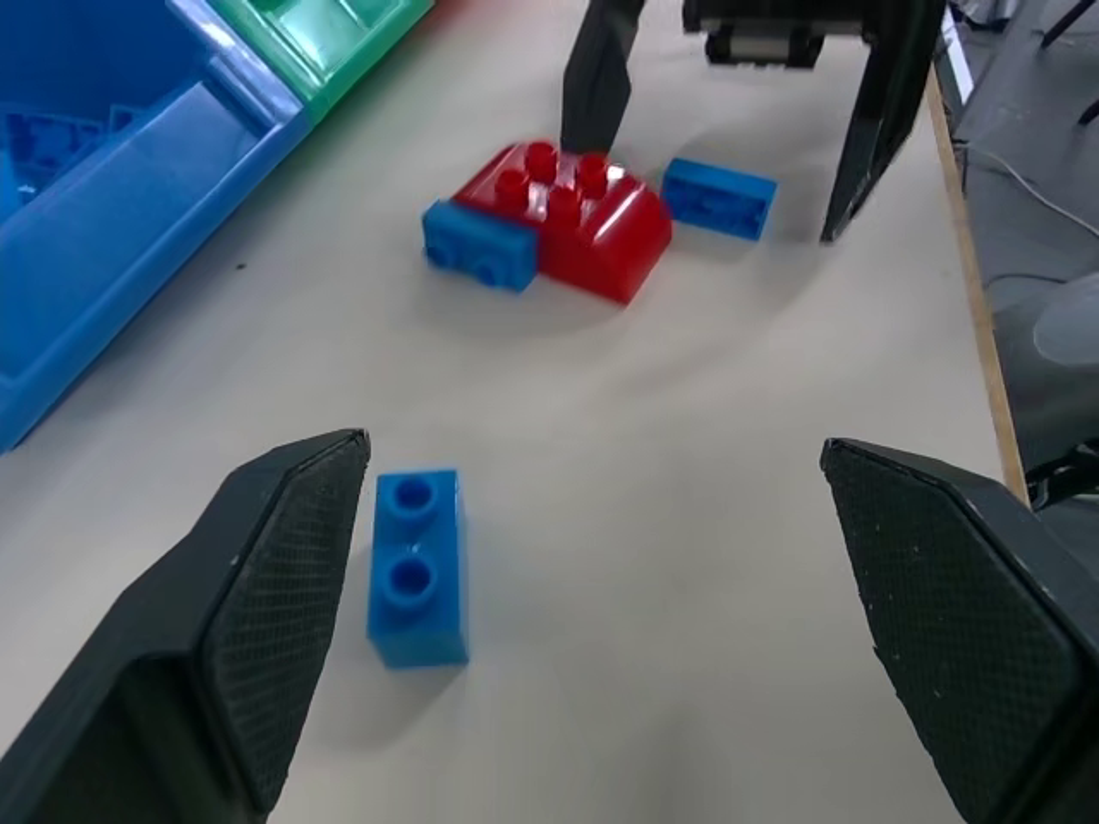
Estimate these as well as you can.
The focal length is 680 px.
If a robot asked for the leftmost of the red block located at (601, 222) and the green block located at (318, 43) picked the red block located at (601, 222), did it make a mistake?
Yes
Which way must the camera pan, right or left, for the green block located at (318, 43) to arrive at the middle of the frame?
Left
Which side edge of the image, left or right, would the small blue block located at (715, 198) reach first if pushed sideways along the shortest route out?
Right
